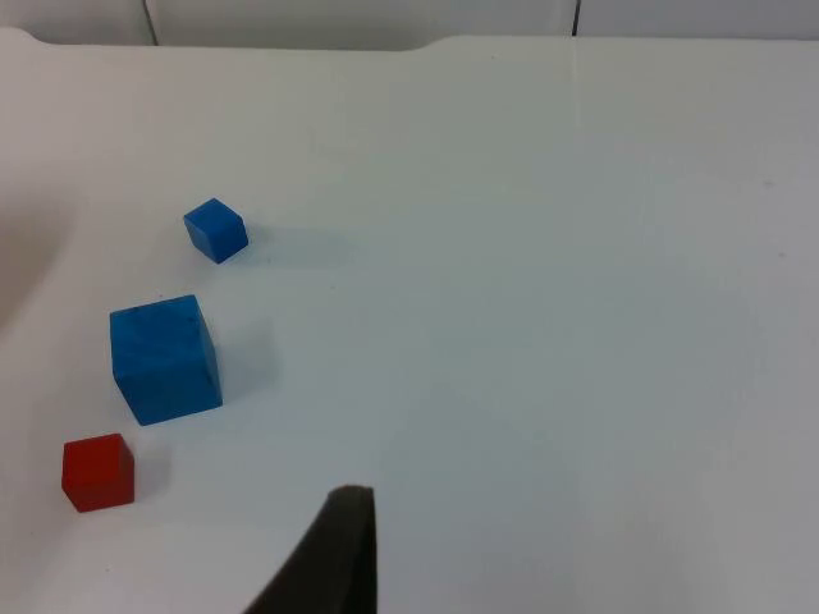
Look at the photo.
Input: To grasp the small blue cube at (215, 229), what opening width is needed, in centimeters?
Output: Around 3.9 cm
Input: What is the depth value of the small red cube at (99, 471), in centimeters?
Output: Around 40.9 cm
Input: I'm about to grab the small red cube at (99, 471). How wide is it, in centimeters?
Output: Around 3.8 cm
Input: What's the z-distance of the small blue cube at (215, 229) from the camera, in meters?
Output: Around 0.528 m
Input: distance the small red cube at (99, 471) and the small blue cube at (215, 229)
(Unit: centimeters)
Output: Around 18.7 cm
